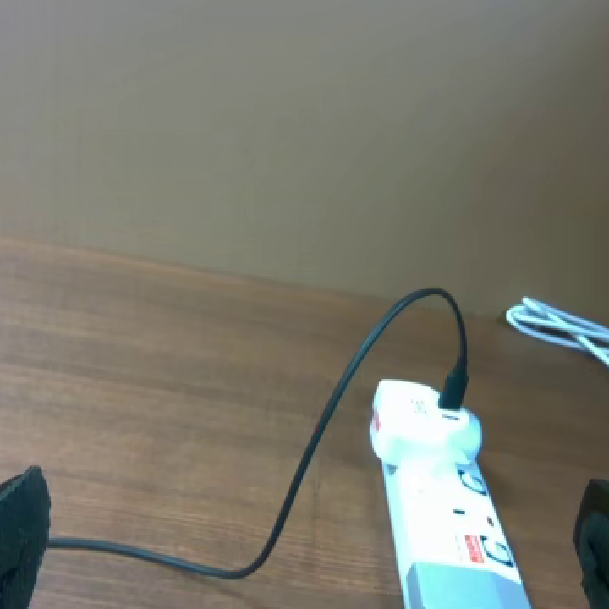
teleop check: sideways distance from claw to the power strip located at [452, 548]?
=> 74 mm to the right
Question for the scene: gripper goes 67 mm ahead in its facing direction — is the power strip located at [452, 548] still beyond it?
=> yes
